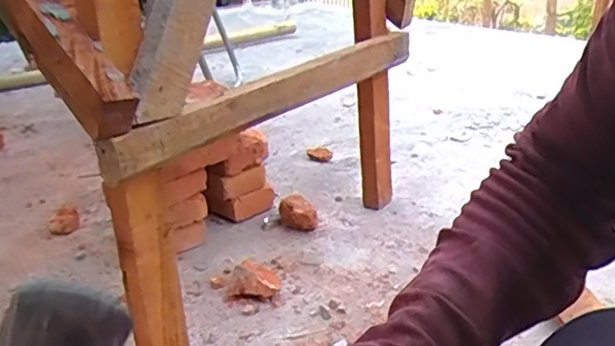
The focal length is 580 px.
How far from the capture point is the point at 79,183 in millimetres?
1354

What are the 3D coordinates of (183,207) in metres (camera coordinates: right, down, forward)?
(-0.214, 0.059, 1.003)

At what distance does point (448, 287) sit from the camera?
1.162ft

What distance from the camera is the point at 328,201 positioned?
123.1 cm

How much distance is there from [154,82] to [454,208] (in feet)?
2.314

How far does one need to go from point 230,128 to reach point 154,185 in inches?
4.86

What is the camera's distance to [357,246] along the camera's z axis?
1.031 metres

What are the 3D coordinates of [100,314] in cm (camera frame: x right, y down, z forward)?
(-6.0, 4.1, 16.7)

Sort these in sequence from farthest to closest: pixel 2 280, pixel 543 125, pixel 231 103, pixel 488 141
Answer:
pixel 488 141, pixel 2 280, pixel 231 103, pixel 543 125

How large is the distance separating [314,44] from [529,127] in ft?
8.451

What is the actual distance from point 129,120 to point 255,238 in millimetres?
528

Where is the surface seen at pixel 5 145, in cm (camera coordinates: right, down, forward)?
(-79.2, -7.2, 152.9)

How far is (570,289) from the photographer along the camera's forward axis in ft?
1.275

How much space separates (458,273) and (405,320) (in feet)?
0.158

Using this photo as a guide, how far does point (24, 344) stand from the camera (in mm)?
146

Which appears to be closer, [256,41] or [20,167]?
[20,167]

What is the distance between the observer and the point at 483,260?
364 mm

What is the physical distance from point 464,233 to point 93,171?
1205 millimetres

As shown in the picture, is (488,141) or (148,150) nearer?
(148,150)

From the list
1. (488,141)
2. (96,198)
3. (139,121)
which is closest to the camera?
(139,121)

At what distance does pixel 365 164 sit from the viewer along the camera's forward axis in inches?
44.72

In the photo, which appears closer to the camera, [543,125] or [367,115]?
[543,125]

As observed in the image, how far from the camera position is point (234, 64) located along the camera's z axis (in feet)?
7.629
